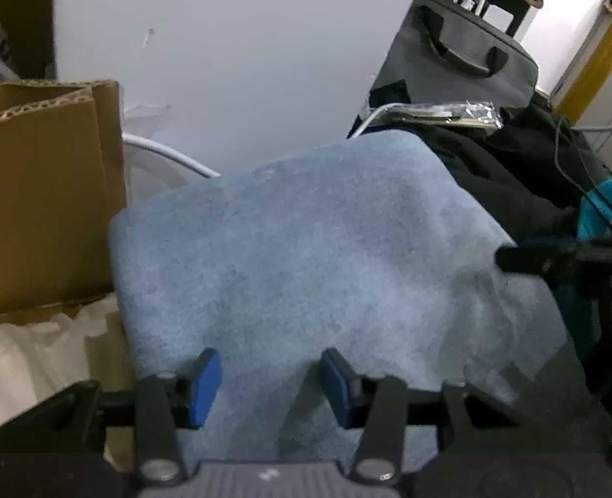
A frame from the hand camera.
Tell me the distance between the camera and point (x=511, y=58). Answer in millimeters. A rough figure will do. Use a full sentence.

Judging by eye, point (x=511, y=58) is 496 millimeters from the camera.

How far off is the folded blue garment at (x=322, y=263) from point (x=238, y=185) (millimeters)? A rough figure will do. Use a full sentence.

The estimated distance from the folded blue garment at (x=322, y=263) to point (x=238, y=185) is 66 millimeters.

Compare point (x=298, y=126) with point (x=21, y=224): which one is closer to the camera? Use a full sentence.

Of point (x=298, y=126) and point (x=21, y=224), the lower depth value goes to point (x=21, y=224).

